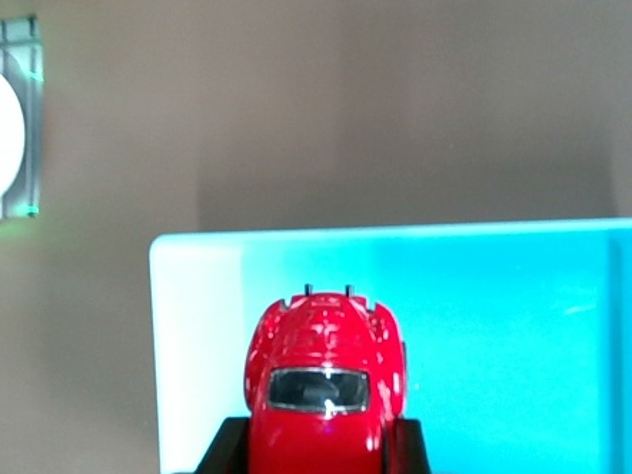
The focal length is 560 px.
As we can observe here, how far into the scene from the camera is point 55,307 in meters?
0.56

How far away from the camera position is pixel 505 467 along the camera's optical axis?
0.41 metres

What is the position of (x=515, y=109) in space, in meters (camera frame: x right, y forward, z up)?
(0.150, 0.405, 0.096)

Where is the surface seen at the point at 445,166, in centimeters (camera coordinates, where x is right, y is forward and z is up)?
(10.1, 42.4, 5.5)

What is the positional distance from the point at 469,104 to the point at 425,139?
4.2 cm

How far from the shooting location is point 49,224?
561 mm

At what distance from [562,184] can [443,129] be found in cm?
9.8

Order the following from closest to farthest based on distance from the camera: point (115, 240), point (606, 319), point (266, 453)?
1. point (266, 453)
2. point (606, 319)
3. point (115, 240)

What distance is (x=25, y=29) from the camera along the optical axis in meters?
0.57

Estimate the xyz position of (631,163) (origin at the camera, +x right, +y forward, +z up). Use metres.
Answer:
(0.225, 0.377, 0.053)

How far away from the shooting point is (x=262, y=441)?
0.452 ft

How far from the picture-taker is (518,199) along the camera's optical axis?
1.325 ft

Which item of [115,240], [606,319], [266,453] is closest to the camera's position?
[266,453]

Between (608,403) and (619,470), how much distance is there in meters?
0.05

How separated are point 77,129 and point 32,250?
130 mm

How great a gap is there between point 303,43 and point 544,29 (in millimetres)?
190

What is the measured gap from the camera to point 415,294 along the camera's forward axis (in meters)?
0.43

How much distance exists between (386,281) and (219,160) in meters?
0.18

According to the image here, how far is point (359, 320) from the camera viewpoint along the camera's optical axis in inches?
6.12

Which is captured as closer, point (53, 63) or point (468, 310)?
point (468, 310)

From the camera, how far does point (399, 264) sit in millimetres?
434

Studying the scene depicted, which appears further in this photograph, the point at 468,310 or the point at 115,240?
the point at 115,240

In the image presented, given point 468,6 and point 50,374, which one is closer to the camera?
point 468,6
